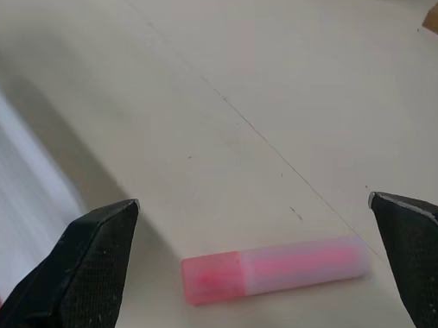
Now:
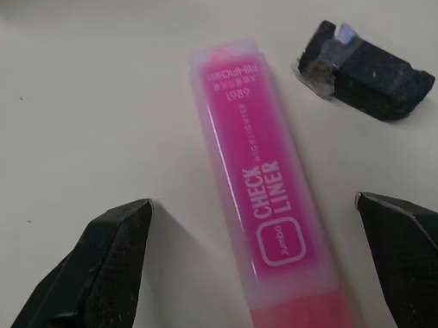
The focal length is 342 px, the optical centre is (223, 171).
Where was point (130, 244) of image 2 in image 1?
on the gripper
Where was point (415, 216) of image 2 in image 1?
on the gripper
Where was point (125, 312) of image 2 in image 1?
on the gripper
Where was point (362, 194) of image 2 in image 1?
on the gripper
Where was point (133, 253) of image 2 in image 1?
on the gripper
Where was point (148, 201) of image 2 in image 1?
on the gripper
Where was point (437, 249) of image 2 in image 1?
on the gripper
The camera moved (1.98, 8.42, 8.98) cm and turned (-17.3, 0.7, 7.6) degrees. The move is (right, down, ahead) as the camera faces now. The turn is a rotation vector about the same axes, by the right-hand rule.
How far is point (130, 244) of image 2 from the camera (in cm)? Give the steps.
Same point in image 1: it moves with the camera, so can't triangulate
Depth ≈ 8.1 cm
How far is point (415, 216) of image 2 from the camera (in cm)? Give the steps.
Same point in image 1: it moves with the camera, so can't triangulate
Depth ≈ 7.3 cm
